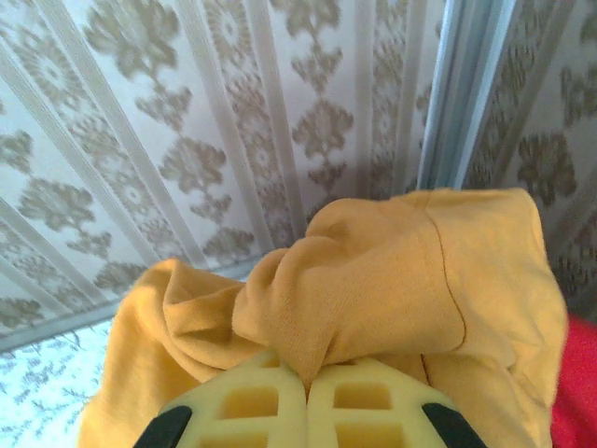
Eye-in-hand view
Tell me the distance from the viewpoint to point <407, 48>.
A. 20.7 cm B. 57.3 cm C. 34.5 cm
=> C
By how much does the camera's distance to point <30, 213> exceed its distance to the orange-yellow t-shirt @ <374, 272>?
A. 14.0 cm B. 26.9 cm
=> B
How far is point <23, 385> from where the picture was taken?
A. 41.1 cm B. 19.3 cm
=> A
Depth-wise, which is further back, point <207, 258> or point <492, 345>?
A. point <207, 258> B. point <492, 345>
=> A
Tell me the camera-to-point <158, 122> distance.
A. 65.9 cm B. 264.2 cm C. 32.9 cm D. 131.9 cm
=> C
